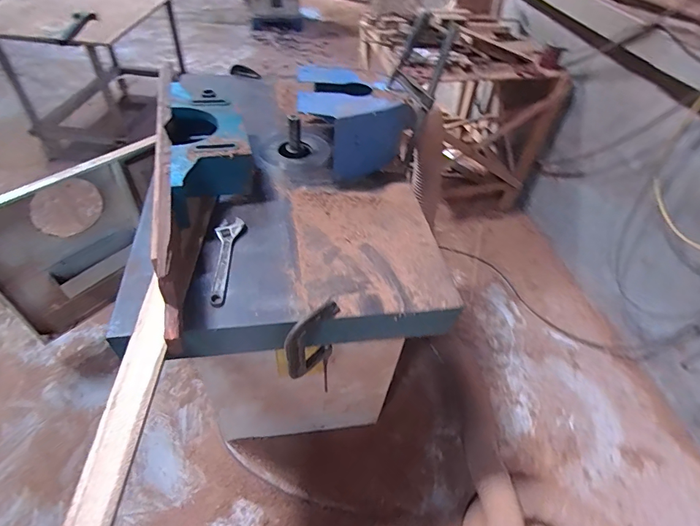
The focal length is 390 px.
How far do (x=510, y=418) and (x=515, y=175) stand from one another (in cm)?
132.5

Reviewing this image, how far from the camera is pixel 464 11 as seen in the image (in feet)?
6.890

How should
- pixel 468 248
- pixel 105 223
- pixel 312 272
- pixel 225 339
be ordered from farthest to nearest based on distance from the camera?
1. pixel 468 248
2. pixel 105 223
3. pixel 312 272
4. pixel 225 339

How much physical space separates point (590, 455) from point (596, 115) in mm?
1349

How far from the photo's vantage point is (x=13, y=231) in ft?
3.747

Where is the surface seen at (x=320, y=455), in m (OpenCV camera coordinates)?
(-0.099, 0.639, 1.319)

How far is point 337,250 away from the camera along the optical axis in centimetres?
86.8

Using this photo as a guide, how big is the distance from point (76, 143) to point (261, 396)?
2.044 metres

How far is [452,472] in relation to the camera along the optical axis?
1.331 meters

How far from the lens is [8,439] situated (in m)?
1.224

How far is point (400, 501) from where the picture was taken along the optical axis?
4.130ft

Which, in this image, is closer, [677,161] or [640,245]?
[677,161]

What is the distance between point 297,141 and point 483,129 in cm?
177.2

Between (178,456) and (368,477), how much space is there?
0.620m

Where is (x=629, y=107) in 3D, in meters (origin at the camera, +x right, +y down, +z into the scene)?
(1.073, -0.601, 1.536)

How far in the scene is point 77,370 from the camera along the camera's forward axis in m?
1.422

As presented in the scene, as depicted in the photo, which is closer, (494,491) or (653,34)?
(494,491)

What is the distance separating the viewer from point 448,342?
1.578m

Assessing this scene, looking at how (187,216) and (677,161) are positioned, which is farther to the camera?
(677,161)

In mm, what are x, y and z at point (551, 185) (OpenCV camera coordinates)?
(1021, -396, 2017)

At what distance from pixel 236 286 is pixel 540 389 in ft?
4.253

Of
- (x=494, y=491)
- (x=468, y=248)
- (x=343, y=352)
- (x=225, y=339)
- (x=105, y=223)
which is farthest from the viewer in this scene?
(x=468, y=248)

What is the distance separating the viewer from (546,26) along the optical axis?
6.378ft
